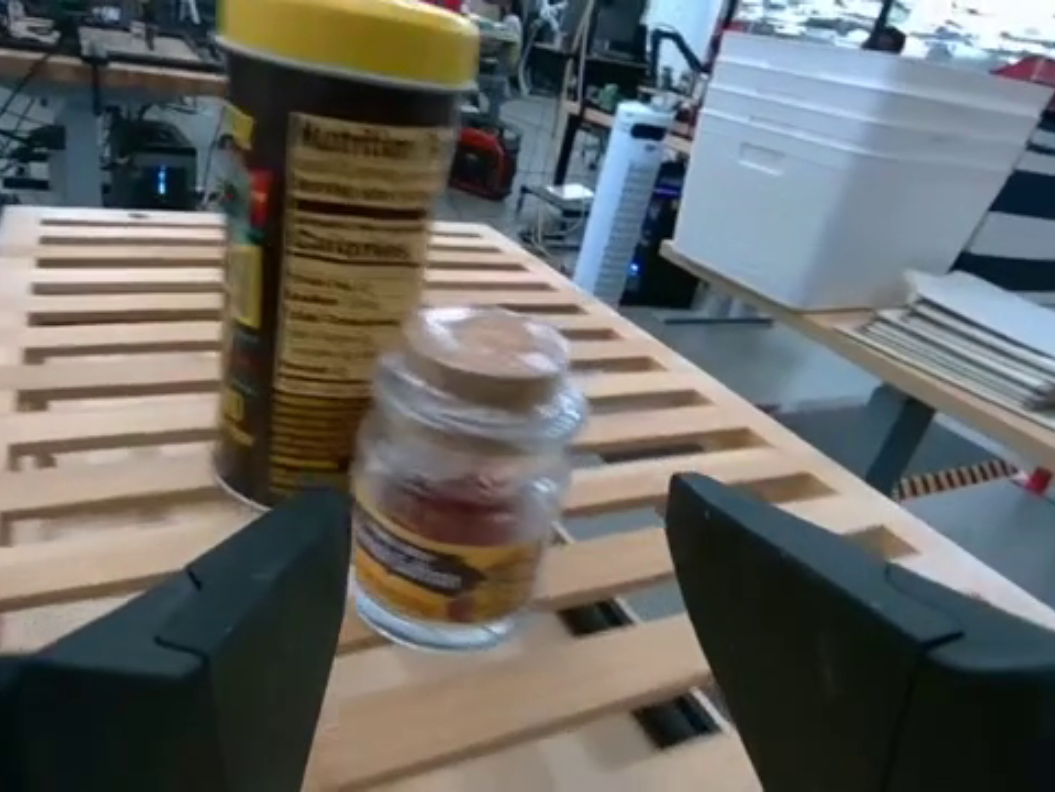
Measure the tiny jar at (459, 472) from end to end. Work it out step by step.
Physical size ≈ 6.6 cm
Edge pixels: (412, 645), (504, 310)
Size in pixels = √((504 − 412)² + (645 − 310)²) = 347 px
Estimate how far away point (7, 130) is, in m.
2.215
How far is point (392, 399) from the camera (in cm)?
12.0
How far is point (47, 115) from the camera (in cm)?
221.0
